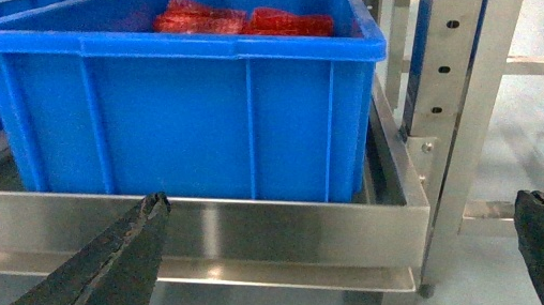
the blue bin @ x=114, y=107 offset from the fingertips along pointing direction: 23.6 cm
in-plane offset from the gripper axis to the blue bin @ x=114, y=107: left: 16.9 cm / down: 10.6 cm
